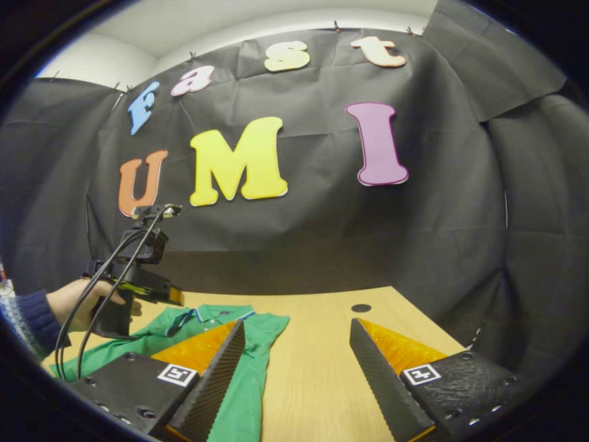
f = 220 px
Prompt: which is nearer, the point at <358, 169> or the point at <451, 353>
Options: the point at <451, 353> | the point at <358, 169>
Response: the point at <451, 353>

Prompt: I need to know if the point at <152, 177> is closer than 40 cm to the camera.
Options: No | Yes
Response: No

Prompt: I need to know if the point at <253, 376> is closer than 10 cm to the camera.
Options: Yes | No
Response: No

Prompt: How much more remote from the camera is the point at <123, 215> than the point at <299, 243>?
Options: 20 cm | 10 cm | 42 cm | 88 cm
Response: 10 cm

